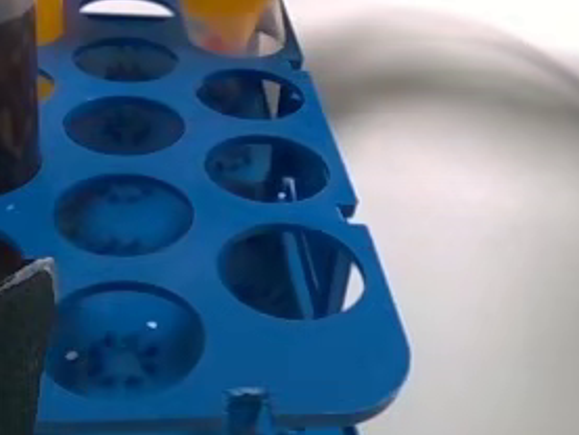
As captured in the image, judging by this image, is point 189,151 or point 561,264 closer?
point 189,151

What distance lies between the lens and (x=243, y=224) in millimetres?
168

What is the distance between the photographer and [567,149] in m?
0.31

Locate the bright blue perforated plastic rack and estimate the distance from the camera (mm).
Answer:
[214,339], 141 mm

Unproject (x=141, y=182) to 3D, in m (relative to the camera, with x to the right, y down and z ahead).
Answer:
(-0.032, -0.008, 0.178)

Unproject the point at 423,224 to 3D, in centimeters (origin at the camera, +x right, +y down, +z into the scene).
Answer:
(4.1, 0.2, 25.5)

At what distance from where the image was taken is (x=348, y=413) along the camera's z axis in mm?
134

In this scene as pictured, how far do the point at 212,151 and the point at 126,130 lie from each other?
0.100 feet

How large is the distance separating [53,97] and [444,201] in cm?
12.8

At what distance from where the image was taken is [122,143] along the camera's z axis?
207 millimetres

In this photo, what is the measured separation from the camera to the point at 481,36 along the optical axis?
0.38 metres

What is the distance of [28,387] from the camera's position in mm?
91

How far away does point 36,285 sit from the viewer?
9.5 centimetres

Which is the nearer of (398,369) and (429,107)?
(398,369)

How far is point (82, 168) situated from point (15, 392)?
98 millimetres

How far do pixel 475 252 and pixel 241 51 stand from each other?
9.1 cm

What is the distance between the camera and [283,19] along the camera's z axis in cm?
24.7

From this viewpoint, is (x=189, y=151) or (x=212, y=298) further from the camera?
(x=189, y=151)
